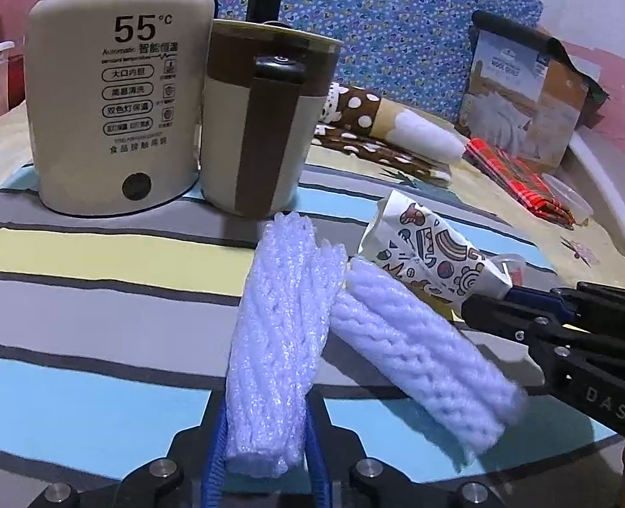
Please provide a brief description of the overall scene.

Two pale lavender pieces of foam netting are in the foreground on a striped cloth, with black gripper jaws at the bottom and right edges. Various household items, including a cream-coloured appliance and folded or rolled fabrics, are behind them. A blue patterned surface is visible in the background.

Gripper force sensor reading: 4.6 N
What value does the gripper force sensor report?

The gripper force sensor reports 4.6 N.

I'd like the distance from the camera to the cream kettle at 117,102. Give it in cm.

17.4

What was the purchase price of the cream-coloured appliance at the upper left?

The photo cannot show that.

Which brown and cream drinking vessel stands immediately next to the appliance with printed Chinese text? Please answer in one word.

Mug

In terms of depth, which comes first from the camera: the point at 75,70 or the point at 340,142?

point at 75,70

